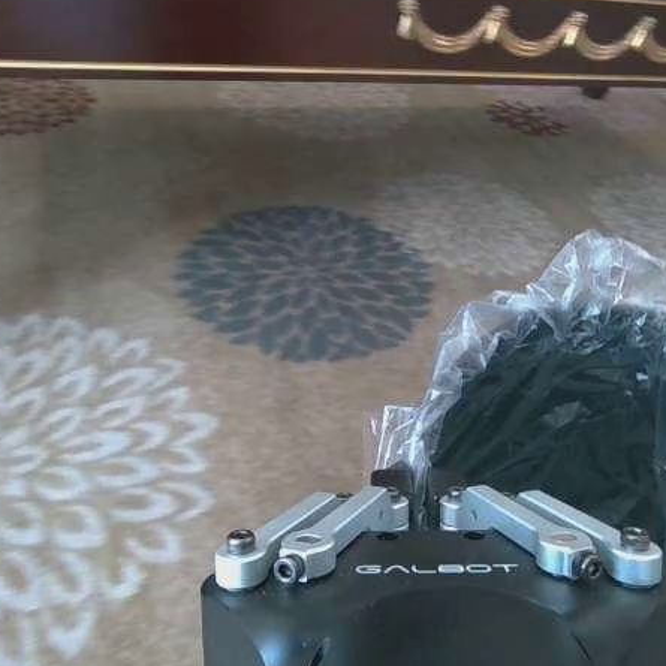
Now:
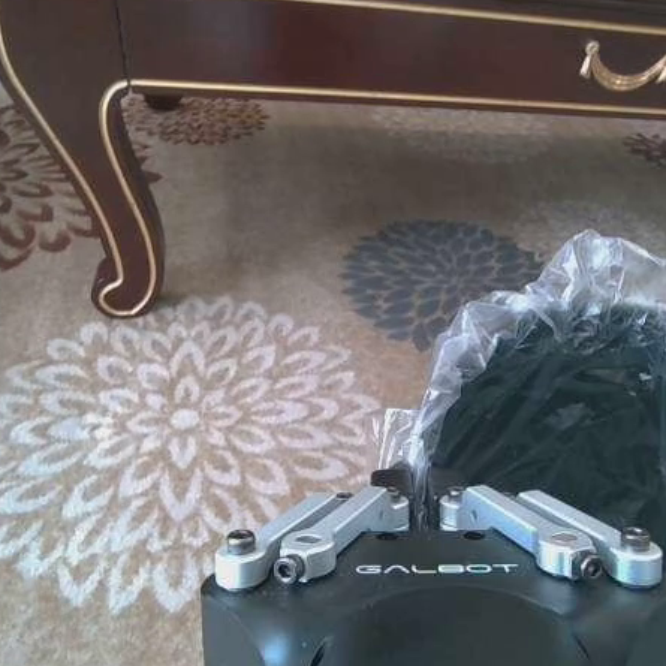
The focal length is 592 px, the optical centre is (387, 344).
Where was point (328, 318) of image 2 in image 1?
[159, 327]
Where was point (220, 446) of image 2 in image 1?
[18, 498]
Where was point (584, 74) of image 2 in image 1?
[404, 35]
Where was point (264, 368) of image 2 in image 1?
[78, 396]
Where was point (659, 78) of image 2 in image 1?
[486, 38]
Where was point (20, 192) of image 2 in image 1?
out of view
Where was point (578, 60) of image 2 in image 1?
[394, 20]
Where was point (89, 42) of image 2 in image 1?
out of view
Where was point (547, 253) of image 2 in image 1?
[409, 232]
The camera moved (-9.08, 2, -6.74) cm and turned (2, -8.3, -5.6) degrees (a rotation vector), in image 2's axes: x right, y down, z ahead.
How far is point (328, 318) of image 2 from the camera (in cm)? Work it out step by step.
Match in image 1: (159, 327)
Lens distortion: small
Corrected for the turn = (159, 327) rotated by (-2, 8.3, 5.6) degrees = (255, 331)
Parallax in x = 255 - 328 = -73 px
Pixels from centre = 255 - 387 = -132 px
Depth = (focal length * move right - pixels from centre * move ahead) / parallax = (592 * (-9.08) - (-132) * (-6.74)) / (-73) = (-5375.36 - 889.68) / (-73) = -6265.04 / (-73) = 85.8 cm
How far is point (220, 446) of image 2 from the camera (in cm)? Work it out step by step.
Match in image 1: (18, 498)
Lens distortion: small
Corrected for the turn = (18, 498) rotated by (-2, 8.3, 5.6) degrees = (112, 477)
Parallax in x = 112 - 220 = -108 px
Pixels from centre = 112 - 387 = -275 px
Depth = (focal length * move right - pixels from centre * move ahead) / parallax = (592 * (-9.08) - (-275) * (-6.74)) / (-108) = (-5375.36 - 1853.5) / (-108) = -7228.86 / (-108) = 66.9 cm
